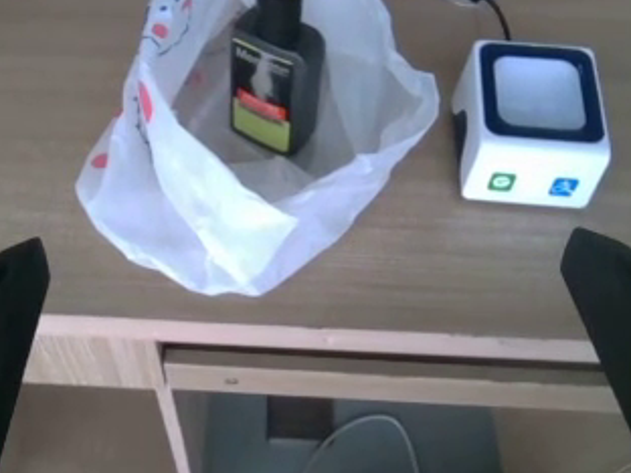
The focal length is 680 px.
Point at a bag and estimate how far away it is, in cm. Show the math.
Position in the image: (221, 213)
Endpoints: (141, 39), (393, 165)
Size in pixels = √((393 − 141)² + (165 − 39)²) = 282 px
Physical size ≈ 17.2 cm
Depth = focal length × physical size / size in pixels = 680 × 17.2 / 282 = 41.5 cm
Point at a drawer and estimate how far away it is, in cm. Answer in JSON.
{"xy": [71, 360], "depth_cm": 52.9}
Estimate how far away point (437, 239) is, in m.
0.479
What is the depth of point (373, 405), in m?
1.145
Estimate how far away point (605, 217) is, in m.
0.493
